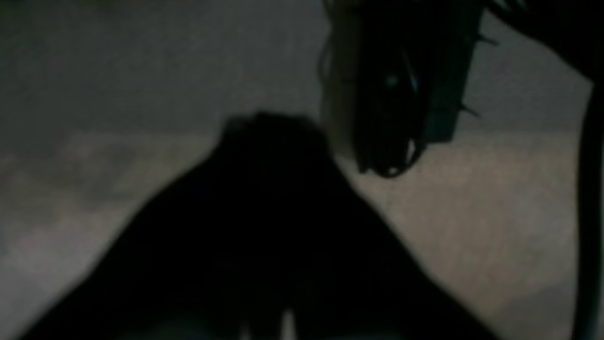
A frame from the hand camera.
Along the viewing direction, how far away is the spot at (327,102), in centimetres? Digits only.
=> 69.7
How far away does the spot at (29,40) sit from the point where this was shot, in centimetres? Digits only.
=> 63.5
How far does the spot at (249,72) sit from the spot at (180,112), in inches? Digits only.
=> 4.2
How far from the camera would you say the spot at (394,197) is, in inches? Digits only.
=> 31.5
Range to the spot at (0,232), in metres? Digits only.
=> 0.822
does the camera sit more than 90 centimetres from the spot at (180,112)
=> no
